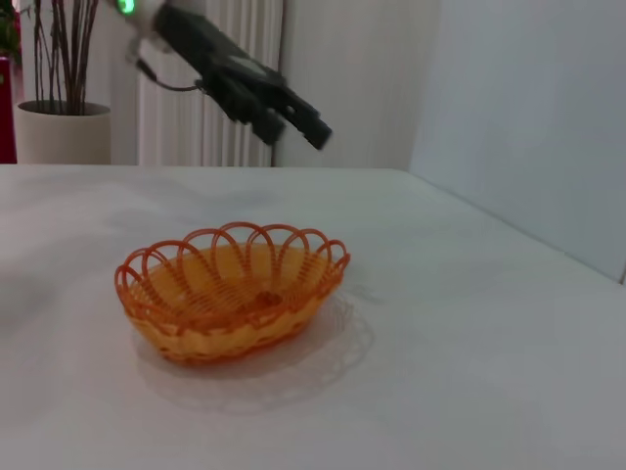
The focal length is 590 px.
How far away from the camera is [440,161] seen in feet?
2.745

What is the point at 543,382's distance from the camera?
385 mm

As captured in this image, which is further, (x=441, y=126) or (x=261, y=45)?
(x=261, y=45)

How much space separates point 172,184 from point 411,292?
35.0 centimetres

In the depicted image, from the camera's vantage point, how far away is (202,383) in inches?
13.52

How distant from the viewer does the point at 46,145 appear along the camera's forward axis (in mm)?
2014

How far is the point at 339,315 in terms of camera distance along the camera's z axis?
440 mm

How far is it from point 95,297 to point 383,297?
21.9 centimetres

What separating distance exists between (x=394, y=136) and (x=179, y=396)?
3.274 ft

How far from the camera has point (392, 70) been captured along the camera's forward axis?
1.240 m

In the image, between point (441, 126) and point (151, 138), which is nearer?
point (441, 126)

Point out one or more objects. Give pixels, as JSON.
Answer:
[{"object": "potted plant", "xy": [49, 108]}]

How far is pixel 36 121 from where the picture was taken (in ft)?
6.514

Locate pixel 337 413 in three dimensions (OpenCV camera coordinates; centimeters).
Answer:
(1.0, 9.8, 33.0)

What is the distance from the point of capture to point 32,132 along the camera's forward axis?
200.9cm

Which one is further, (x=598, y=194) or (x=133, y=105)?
(x=133, y=105)

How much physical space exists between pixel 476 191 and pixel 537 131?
0.398 ft

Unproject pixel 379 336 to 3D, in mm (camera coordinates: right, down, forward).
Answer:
(42, 70, 417)
